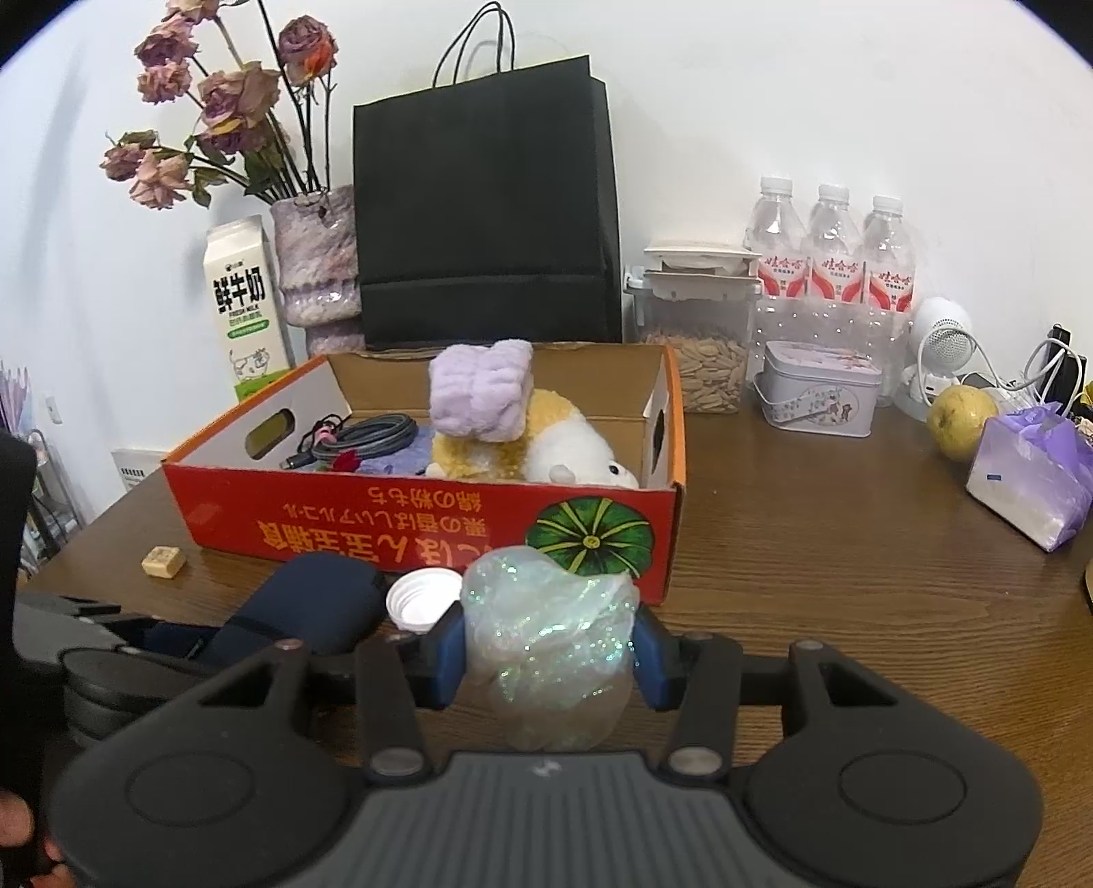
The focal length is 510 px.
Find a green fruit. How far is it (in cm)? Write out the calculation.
Pixel: (593, 535)
Edge pixels: (527, 532), (653, 539)
Apparent size = sqrt((653 - 527)^2 + (539 - 532)^2) = 126 px
Actual size ≈ 5.7 cm
Depth = focal length * actual size / apparent size = 510 * 5.7 / 126 = 23.1 cm
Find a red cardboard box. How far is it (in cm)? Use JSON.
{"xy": [240, 504], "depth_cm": 26.5}
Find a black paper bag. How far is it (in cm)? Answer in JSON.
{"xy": [487, 211], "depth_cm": 40.2}
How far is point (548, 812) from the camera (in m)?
0.048
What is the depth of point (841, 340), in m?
0.434
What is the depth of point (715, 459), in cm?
37.5
